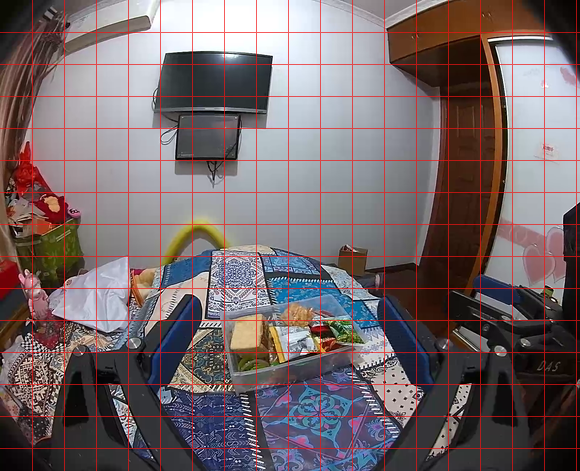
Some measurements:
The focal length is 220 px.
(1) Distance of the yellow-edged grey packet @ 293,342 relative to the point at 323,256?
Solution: 4.9 feet
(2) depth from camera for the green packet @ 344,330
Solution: 1.2 feet
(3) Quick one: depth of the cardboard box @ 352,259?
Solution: 5.0 feet
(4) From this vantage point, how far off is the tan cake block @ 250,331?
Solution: 1.2 feet
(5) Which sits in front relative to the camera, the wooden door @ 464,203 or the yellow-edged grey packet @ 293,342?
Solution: the yellow-edged grey packet
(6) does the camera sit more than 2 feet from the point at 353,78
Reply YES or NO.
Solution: YES
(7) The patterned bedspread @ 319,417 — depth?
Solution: 0.9 feet
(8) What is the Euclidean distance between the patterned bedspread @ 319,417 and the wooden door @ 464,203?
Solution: 6.7 feet
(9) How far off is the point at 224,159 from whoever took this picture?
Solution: 4.2 feet
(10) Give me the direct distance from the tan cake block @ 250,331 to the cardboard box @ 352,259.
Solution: 4.1 feet
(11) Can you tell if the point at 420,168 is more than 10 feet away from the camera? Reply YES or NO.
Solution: NO
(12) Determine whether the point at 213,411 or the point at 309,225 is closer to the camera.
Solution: the point at 213,411
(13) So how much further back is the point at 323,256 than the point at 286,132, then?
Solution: 1.3 feet
